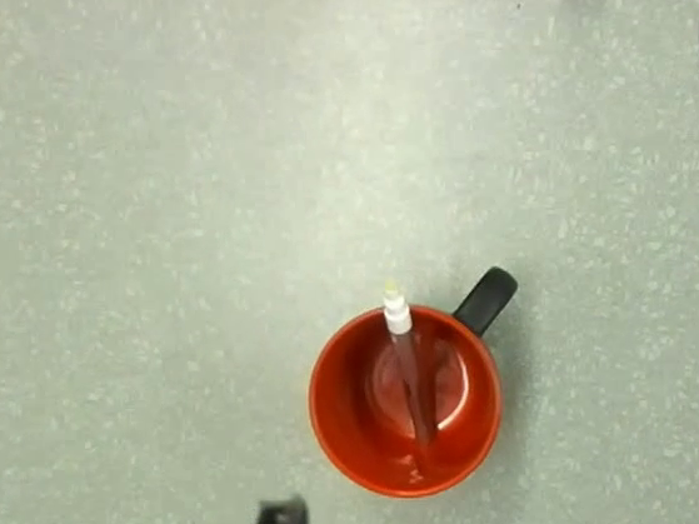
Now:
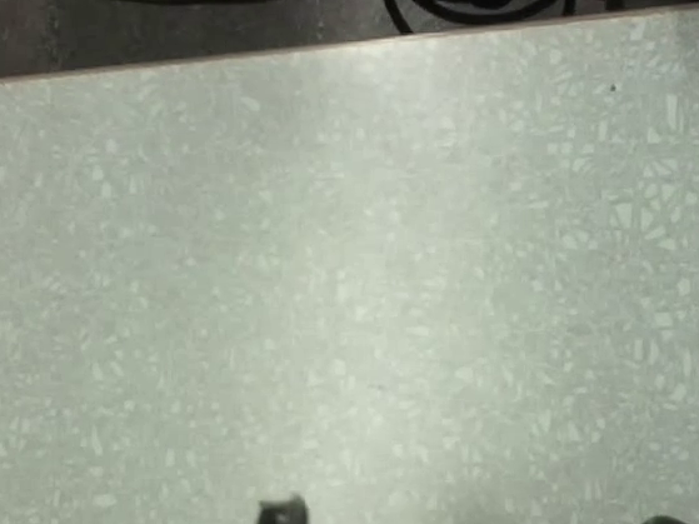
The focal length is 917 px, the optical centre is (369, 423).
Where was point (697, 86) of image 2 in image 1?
[567, 12]
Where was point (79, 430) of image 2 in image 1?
[183, 190]
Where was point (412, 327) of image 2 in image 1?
[385, 145]
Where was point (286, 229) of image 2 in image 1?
[315, 75]
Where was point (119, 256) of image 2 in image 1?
[210, 82]
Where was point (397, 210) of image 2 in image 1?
[382, 71]
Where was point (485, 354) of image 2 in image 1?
[426, 166]
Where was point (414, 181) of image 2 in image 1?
[394, 53]
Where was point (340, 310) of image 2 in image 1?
[344, 131]
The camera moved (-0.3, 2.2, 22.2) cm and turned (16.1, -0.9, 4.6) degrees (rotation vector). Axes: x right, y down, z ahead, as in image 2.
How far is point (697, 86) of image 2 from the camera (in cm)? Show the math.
Same point in image 1: (567, 12)
Lens distortion: small
Corrected for the turn = (567, 12) rotated by (-16.1, 0.9, -4.6) degrees = (544, 279)
Shift in y = 279 − 86 = 193 px
Pixels from centre = 279 − 423 = -144 px
Depth = (focal length × move down − pixels from centre × move ahead) / shift = (917 × 2.2 − (-144) × 22.2) / 193 = (2017.4 − (-3196.8)) / 193 = 5214.2 / 193 = 27.0 cm
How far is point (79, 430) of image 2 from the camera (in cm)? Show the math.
Same point in image 1: (183, 190)
Lens distortion: small
Corrected for the turn = (183, 190) rotated by (-16.1, 0.9, -4.6) degrees = (196, 467)
Shift in x = 196 − 79 = 117 px
Pixels from centre = 196 − 369 = -173 px
Depth = (focal length × move right − pixels from centre × move ahead) / shift = (917 × (-0.3) − (-173) × 22.2) / 117 = (-275.1 − (-3840.6)) / 117 = 3565.5 / 117 = 30.5 cm
